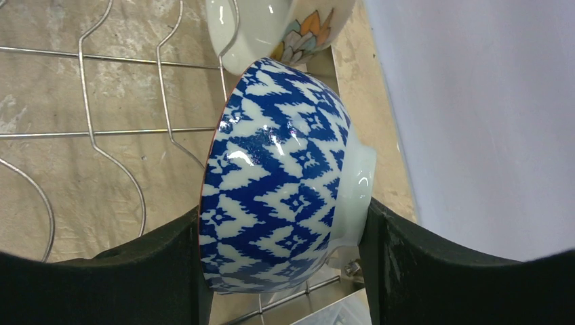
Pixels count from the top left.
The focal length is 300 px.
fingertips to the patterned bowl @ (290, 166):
6.1 centimeters
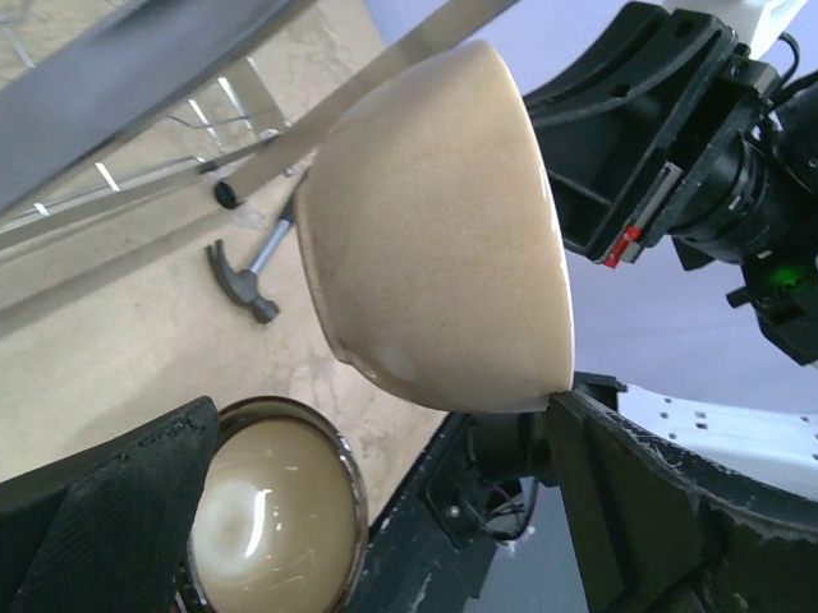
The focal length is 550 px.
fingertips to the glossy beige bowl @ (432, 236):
4.8 centimeters
